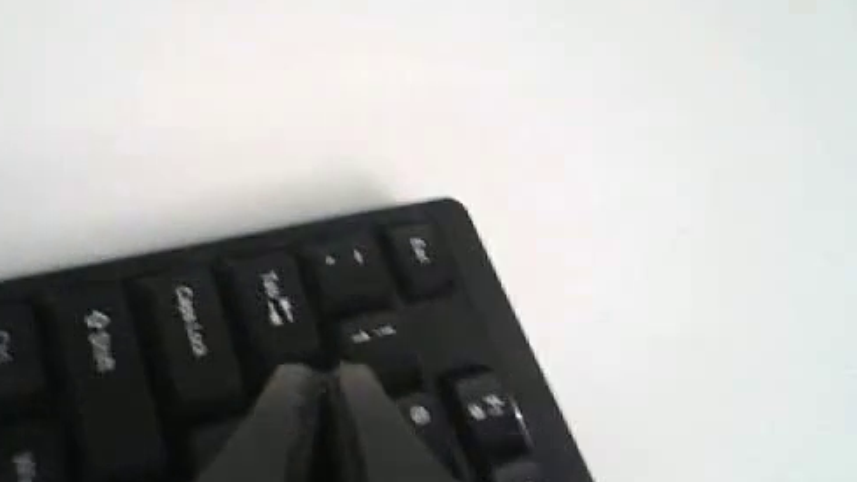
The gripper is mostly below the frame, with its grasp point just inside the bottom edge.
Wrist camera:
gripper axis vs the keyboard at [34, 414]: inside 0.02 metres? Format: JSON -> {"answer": false}
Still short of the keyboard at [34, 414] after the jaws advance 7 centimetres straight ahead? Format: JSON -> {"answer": false}
